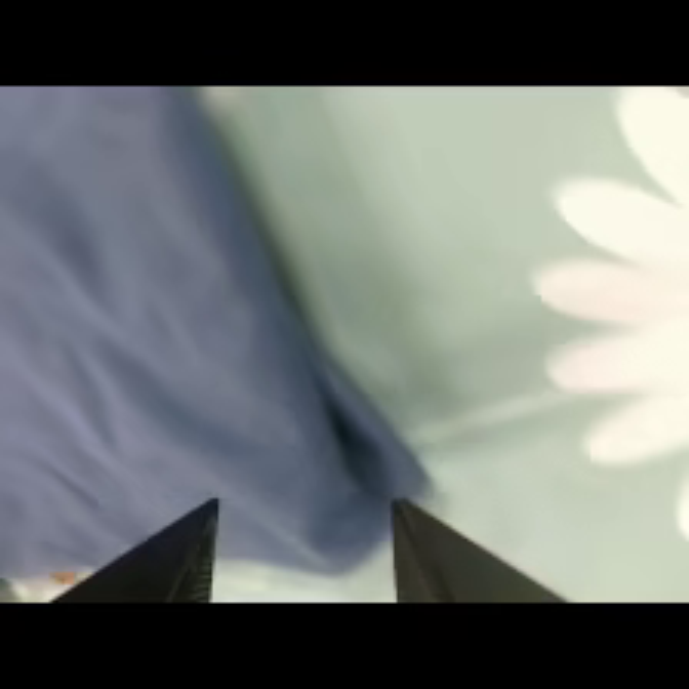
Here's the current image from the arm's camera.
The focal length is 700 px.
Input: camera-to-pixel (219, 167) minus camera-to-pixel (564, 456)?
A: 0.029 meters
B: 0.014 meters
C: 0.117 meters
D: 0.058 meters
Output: A
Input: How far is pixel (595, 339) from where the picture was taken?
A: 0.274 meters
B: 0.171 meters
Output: B
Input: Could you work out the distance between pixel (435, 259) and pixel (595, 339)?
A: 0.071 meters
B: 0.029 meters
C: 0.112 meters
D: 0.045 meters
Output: D
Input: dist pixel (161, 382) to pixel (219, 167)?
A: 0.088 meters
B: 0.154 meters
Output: A
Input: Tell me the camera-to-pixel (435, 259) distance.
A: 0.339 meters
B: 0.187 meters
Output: B
